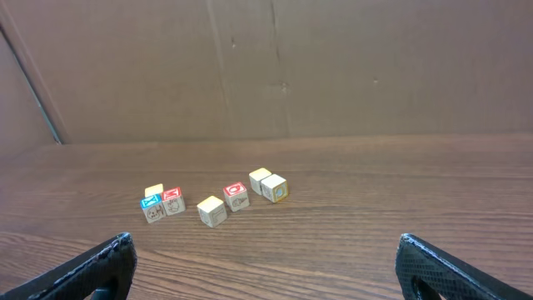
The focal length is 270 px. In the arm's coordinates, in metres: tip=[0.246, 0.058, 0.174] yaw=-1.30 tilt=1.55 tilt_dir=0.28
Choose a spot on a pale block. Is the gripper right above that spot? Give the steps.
Pale block: pixel (211, 209)
Where the gripper would land: below the picture
Gap right in the picture ≈ -0.103 m
Gap up in the picture ≈ 0.240 m
Picture right, in the arm's axes = (cos(yaw), sin(yaw)) = (cos(-1.30), sin(-1.30)) = (0.267, -0.964)
Picture up, in the arm's axes = (-sin(yaw), cos(yaw)) = (0.964, 0.267)
Move = gap right * picture right + gap up * picture up = -0.103 * (0.267, -0.964) + 0.240 * (0.964, 0.267) = (0.204, 0.163) m
Goal = tip + move = (0.246, 0.058) + (0.204, 0.163) = (0.450, 0.221) m
Length of the move = sqrt(0.204^2 + 0.163^2) = 0.261 m
Lined up (within 0.02 m)? 0.261 >= 0.02, so no
